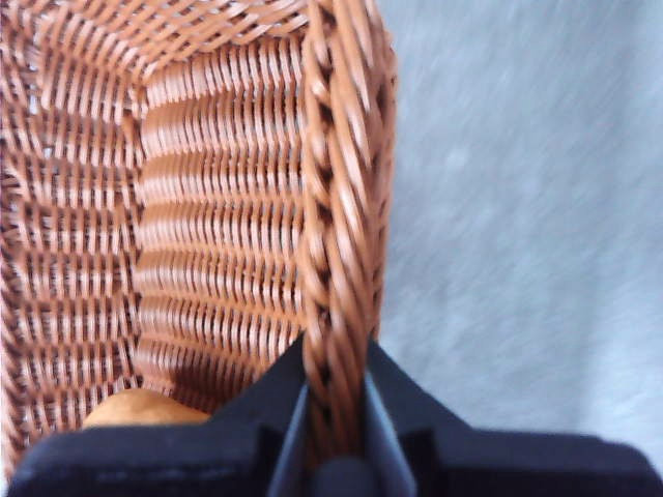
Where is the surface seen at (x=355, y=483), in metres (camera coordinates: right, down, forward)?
(0.003, 0.040, 0.080)

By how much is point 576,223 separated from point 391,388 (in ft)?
0.535

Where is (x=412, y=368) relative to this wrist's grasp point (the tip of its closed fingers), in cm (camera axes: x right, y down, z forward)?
(3.8, 3.7, 10.7)

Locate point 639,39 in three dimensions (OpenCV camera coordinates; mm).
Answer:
(139, -97, 217)

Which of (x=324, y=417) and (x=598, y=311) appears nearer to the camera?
(x=324, y=417)

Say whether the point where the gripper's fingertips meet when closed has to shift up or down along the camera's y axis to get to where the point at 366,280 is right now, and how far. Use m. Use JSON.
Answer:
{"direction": "up", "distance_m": 0.019}

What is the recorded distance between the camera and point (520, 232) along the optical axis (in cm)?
22.7

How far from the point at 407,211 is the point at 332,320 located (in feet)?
0.553

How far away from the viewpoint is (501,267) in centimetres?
22.9

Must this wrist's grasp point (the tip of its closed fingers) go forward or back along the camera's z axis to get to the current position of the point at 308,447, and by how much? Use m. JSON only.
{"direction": "back", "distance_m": 0.042}

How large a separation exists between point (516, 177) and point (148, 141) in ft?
0.588

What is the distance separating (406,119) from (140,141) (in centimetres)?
14.1

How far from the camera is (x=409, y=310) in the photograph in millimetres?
247

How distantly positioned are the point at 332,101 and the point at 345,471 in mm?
70

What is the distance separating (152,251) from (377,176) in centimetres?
15.3

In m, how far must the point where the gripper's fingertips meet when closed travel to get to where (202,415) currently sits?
0.054

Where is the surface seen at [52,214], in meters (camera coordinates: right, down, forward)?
(-0.129, -0.014, 0.210)

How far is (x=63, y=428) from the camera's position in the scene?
20.4cm

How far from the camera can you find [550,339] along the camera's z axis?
8.42 inches

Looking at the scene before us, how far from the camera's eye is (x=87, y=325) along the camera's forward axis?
0.704ft

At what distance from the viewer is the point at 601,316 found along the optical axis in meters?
0.206

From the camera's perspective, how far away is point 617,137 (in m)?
0.215

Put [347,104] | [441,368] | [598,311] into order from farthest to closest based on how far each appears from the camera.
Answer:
[441,368]
[598,311]
[347,104]

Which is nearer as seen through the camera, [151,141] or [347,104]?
[347,104]

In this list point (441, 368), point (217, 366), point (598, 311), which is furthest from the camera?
point (441, 368)

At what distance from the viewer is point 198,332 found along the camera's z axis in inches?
7.60

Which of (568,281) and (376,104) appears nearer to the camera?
(376,104)
